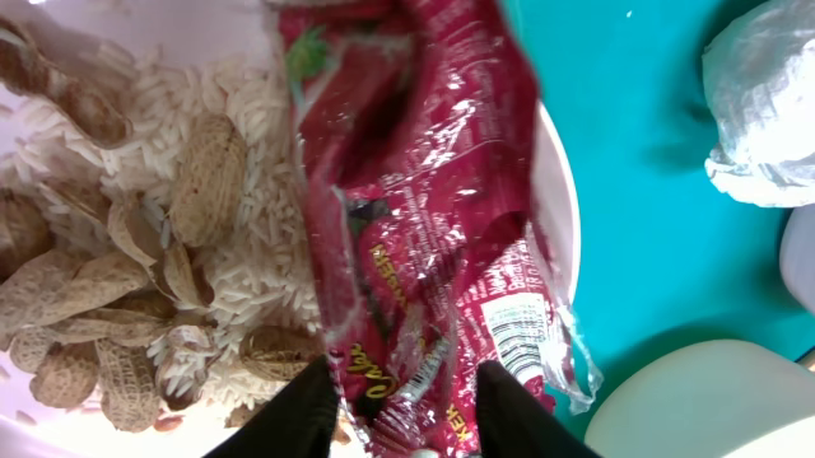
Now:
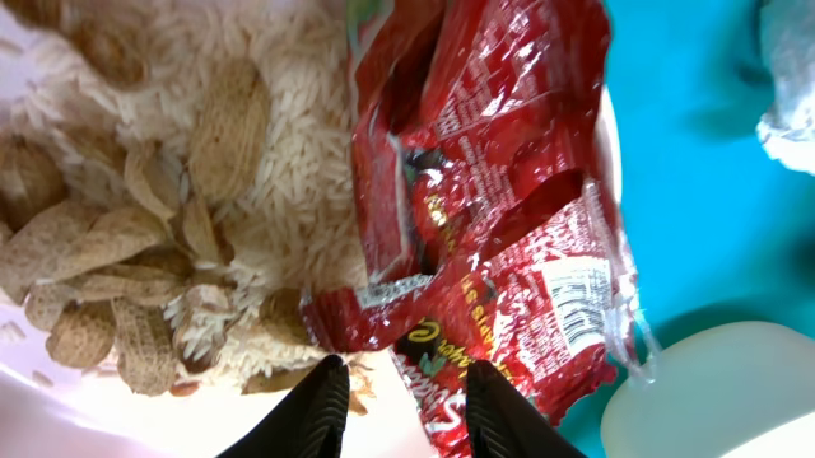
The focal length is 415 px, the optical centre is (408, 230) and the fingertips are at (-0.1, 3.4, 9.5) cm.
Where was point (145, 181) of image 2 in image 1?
[127, 231]
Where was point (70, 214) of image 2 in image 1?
[55, 264]
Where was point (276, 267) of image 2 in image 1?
[255, 306]
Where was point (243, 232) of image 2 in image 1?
[223, 273]
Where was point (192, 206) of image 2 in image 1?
[173, 252]
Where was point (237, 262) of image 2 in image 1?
[217, 303]
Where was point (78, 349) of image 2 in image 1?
[62, 389]
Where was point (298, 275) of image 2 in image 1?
[276, 313]
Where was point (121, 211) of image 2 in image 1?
[104, 259]
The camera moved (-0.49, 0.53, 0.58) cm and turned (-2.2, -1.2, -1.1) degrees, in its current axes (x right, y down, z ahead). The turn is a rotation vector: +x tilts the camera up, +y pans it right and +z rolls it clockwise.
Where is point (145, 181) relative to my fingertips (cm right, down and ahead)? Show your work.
In image 1: (127, 231)
Lens distortion: small
Without the rotation = (127, 231) rotated by (2.2, 1.2, 1.1) degrees = (139, 210)
Shift in y = 210 − 181 = 29 px
Pixels from centre = 210 − 230 = -20 px
Depth = (focal length × move down − pixels from centre × move ahead) / shift = (415 × 0.53 − (-20) × 0.58) / 29 = (219.95 − (-11.6)) / 29 = 231.55 / 29 = 8.0 cm
Right of the camera = (x − centre x) × depth / focal length = (145 − 408) × 8.0 / 415 = -5.1 cm
Down from the camera = (y − centre y) × depth / focal length = (181 − 230) × 8.0 / 415 = -0.9 cm
Offset = (right, down, depth) − fingertips = (-5.1, -0.9, 8.0) − (-0.1, 3.4, 9.5) = (-5.0, -4.3, -1.5) cm
Between the fingers? no
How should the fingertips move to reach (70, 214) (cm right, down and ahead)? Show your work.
In image 1: (55, 264)
Lens distortion: small
Without the rotation = (55, 264) rotated by (2.2, 1.2, 1.1) degrees = (70, 241)
Shift in y = 241 − 214 = 27 px
Pixels from centre = 241 − 230 = 11 px
Depth = (focal length × move down − pixels from centre × move ahead) / shift = (415 × 0.53 − 11 × 0.58) / 27 = (219.95 − 6.38) / 27 = 213.57 / 27 = 7.9 cm
Right of the camera = (x − centre x) × depth / focal length = (70 − 408) × 7.9 / 415 = -6.4 cm
Down from the camera = (y − centre y) × depth / focal length = (214 − 230) × 7.9 / 415 = -0.3 cm
Offset = (right, down, depth) − fingertips = (-6.4, -0.3, 7.9) − (-0.1, 3.4, 9.5) = (-6.3, -3.7, -1.6) cm
Between the fingers? no
